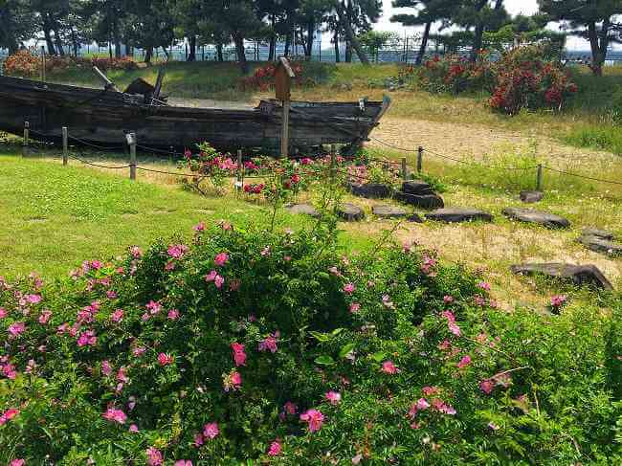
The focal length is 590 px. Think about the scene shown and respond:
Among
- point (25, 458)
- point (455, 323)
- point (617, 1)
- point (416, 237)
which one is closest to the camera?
point (25, 458)

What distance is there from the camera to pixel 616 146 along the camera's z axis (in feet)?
62.3

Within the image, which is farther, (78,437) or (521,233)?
(521,233)

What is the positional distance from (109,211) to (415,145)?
12672 mm

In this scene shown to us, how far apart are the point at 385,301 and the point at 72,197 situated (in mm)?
6513

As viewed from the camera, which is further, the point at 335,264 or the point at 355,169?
the point at 355,169

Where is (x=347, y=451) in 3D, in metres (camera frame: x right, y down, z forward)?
(0.18, 1.05, 2.83)

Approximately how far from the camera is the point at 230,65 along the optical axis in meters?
40.4

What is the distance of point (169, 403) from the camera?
3322 mm

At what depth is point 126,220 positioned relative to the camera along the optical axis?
818cm

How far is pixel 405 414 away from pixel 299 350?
85 cm

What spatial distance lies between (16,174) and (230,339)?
8.31 m

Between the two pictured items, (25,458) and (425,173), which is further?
(425,173)

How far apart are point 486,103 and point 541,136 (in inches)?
212

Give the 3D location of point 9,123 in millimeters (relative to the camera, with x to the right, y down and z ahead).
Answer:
(-7175, -2593, 14016)

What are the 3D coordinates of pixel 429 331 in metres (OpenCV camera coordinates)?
(0.78, 0.65, 3.91)

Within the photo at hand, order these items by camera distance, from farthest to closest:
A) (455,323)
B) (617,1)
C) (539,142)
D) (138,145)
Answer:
(617,1)
(539,142)
(138,145)
(455,323)

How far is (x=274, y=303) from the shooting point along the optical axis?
3.71 metres

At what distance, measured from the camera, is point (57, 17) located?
5219 centimetres

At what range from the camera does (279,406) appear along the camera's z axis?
3486mm

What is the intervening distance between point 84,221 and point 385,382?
5837 millimetres

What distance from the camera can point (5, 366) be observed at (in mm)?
3797

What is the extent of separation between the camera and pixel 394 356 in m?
3.57
